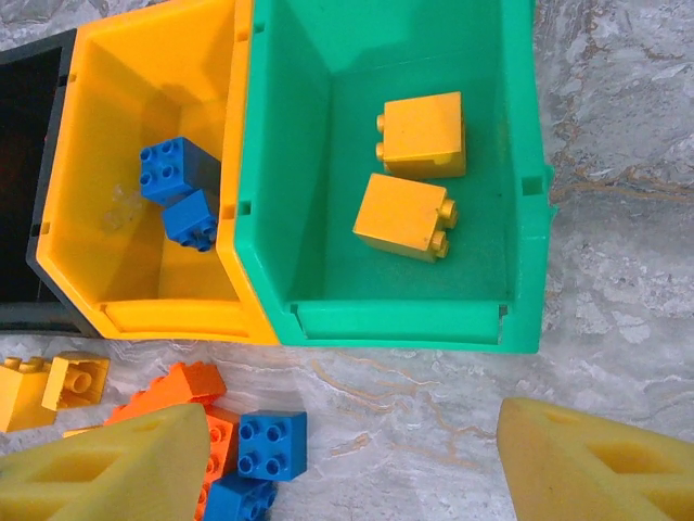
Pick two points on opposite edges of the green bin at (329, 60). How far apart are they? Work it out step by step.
True span ≈ 12.2 cm
Edge pixels: (242, 166), (551, 177)
Span in the image = √((551 - 242)² + (177 - 166)²) = 309 px
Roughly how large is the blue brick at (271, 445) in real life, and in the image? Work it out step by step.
True span ≈ 3.6 cm
Edge pixels: (239, 445), (306, 445)
Span in the image = 306 - 239 = 67 px
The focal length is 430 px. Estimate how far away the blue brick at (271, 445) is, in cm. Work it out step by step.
Depth = focal length · true span / span in the image = 430 · 3.6 / 67 = 23.1 cm
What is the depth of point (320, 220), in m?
0.241
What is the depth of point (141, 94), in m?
0.274
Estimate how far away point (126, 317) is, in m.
0.240
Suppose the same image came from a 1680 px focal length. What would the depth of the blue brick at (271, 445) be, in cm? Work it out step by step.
Depth = focal length · true span / span in the image = 1680 · 3.6 / 67 = 90.3 cm
